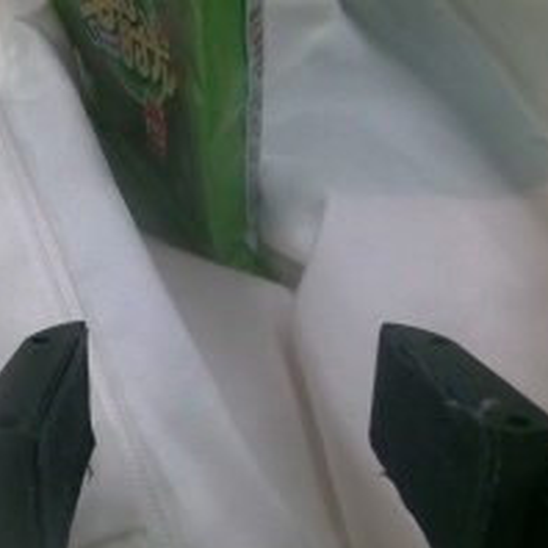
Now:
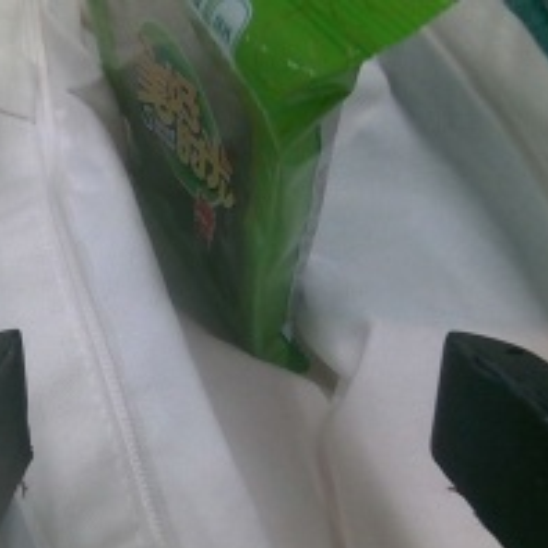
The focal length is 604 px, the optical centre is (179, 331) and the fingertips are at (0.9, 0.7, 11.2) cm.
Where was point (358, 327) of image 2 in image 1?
[313, 206]
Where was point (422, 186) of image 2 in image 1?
[377, 91]
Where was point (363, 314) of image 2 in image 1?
[319, 190]
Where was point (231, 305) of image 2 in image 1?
[189, 216]
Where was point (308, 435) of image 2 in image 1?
[276, 335]
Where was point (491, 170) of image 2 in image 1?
[441, 53]
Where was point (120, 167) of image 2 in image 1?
[73, 96]
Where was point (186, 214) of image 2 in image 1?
[140, 129]
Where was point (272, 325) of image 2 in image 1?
[233, 233]
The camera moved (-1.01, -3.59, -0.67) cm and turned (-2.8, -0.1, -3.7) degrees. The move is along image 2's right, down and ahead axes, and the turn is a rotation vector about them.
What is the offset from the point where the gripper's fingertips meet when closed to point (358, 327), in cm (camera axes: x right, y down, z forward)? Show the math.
Match in image 1: (313, 206)
Lens distortion: small
With the camera's turn undone = (313, 206) rotated by (2.8, 0.1, 3.7) degrees = (324, 184)
Shift in y = 184 - 327 = -143 px
Pixels from centre = 184 - 331 = -147 px
Depth = (focal length * move down - pixels from centre * move ahead) / shift = (604 * (-3.59) - (-147) * (-0.67)) / (-143) = (-2168.36 - 98.49) / (-143) = -2266.85 / (-143) = 15.9 cm
Right of the camera = (x - centre x) * depth / focal length = (358 - 179) * 15.9 / 604 = 4.7 cm
Down from the camera = (y - centre y) * depth / focal length = (327 - 331) * 15.9 / 604 = -0.1 cm
From the fingertips = (right, down, depth) - fingertips = (4.7, -0.1, 15.9) - (0.9, 0.7, 11.2) = (3.8, -0.8, 4.7) cm
Would the fingertips close on that exact spot? no
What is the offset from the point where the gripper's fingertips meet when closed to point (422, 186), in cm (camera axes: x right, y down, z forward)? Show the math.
Match in image 1: (377, 91)
Lens distortion: small
With the camera's turn undone = (377, 91) rotated by (2.8, 0.1, 3.7) degrees = (399, 70)
Shift in y = 70 - 186 = -116 px
Pixels from centre = 70 - 331 = -261 px
Depth = (focal length * move down - pixels from centre * move ahead) / shift = (604 * (-3.59) - (-261) * (-0.67)) / (-116) = (-2168.36 - 174.87) / (-116) = -2343.23 / (-116) = 20.2 cm
Right of the camera = (x - centre x) * depth / focal length = (422 - 179) * 20.2 / 604 = 8.1 cm
Down from the camera = (y - centre y) * depth / focal length = (186 - 331) * 20.2 / 604 = -4.8 cm
From the fingertips = (right, down, depth) - fingertips = (8.1, -4.8, 20.2) - (0.9, 0.7, 11.2) = (7.2, -5.5, 9.0) cm
Would the fingertips close on that exact spot? no
